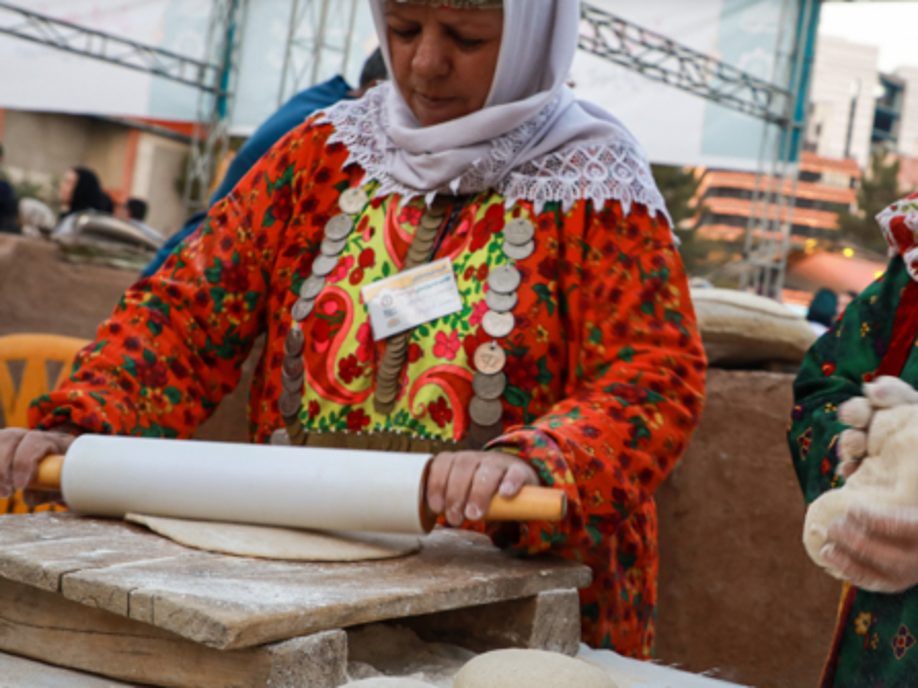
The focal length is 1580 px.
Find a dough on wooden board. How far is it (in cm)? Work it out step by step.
Pixel: (278, 541)
Edge pixels: (126, 520), (417, 551)
Span in the image = √((417 - 126)² + (551 - 520)²) = 293 px
Real span ≈ 25.0 cm
Distance from the camera = focal length × real span / span in the image = 1580 × 25.0 / 293 = 134.8 cm
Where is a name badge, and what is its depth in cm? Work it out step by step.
Pixel: (411, 298)
Edge pixels: (370, 315), (454, 280)
Span in the image = √((454 - 370)² + (315 - 280)²) = 91 px
Real span ≈ 9.1 cm
Distance from the camera = focal length × real span / span in the image = 1580 × 9.1 / 91 = 158.0 cm
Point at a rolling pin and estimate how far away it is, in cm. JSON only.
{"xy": [261, 483], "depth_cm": 137.5}
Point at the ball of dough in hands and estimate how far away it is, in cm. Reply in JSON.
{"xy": [882, 459], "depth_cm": 104.9}
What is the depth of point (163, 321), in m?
1.651
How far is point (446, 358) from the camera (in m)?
1.556
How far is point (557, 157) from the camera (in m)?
1.660
